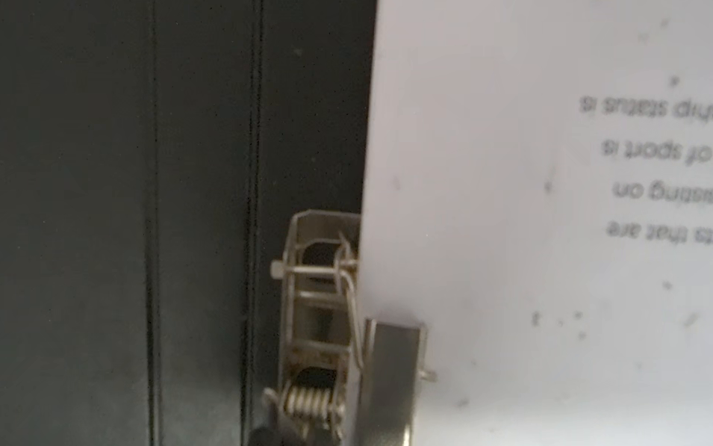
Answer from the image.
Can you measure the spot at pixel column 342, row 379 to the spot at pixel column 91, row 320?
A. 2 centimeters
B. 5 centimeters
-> B. 5 centimeters
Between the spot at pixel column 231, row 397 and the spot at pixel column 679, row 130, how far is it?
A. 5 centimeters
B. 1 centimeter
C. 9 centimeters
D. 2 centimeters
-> C. 9 centimeters
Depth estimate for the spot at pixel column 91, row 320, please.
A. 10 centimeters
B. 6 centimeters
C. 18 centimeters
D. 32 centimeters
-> A. 10 centimeters
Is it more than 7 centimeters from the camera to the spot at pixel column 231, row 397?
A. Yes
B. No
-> A. Yes
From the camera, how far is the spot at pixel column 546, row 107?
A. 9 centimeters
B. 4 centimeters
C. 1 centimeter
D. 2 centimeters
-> A. 9 centimeters
